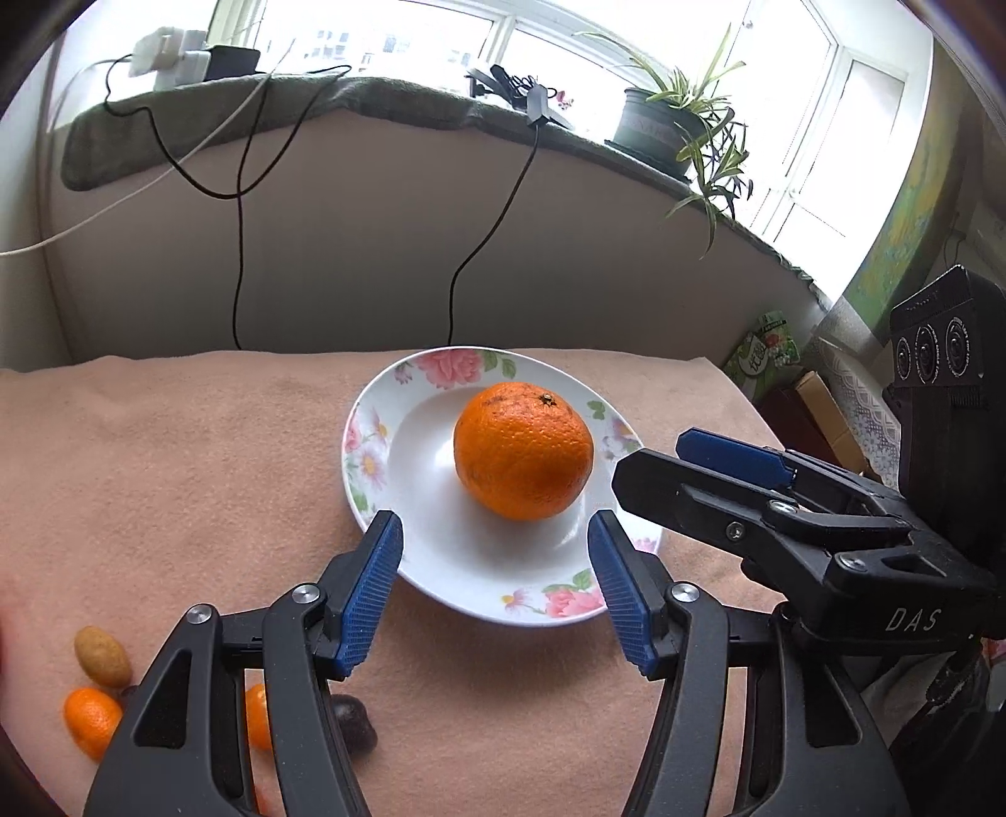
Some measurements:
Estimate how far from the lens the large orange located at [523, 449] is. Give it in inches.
6.7 inches
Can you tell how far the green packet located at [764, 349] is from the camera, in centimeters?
68.6 centimeters
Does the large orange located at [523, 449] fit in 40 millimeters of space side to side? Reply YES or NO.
NO
